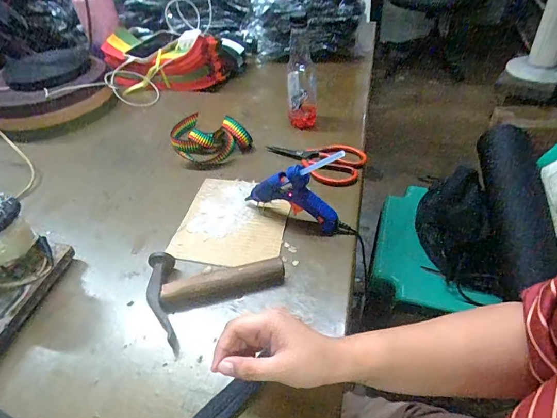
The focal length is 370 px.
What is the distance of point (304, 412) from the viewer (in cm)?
35.5

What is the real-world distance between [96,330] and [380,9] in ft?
5.50

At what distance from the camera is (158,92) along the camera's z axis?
2.818 ft

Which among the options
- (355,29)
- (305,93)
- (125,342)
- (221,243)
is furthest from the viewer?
(355,29)

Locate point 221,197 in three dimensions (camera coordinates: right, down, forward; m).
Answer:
(-0.089, -0.017, 0.587)

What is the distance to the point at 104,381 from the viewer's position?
1.301 feet

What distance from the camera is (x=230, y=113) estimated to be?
845 millimetres

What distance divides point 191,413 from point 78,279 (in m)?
0.24

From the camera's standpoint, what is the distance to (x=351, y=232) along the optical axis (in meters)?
0.52

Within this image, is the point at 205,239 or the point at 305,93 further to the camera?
the point at 305,93

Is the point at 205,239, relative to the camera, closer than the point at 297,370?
No

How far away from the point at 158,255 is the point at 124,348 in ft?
0.38

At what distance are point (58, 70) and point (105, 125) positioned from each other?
0.545 ft

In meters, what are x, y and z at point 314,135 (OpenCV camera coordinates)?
(0.072, -0.145, 0.742)

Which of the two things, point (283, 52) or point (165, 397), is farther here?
point (283, 52)

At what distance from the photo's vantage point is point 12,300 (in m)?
0.44

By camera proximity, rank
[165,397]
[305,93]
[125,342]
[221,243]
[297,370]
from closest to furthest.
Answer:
1. [297,370]
2. [165,397]
3. [125,342]
4. [221,243]
5. [305,93]

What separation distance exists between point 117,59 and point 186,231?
0.54 m

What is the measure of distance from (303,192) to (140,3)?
29.79 inches

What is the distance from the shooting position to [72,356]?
0.42m

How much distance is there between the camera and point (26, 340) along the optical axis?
1.385 feet

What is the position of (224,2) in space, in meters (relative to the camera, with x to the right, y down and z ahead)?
(-0.127, -0.483, 0.874)

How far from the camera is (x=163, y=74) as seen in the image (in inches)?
33.12
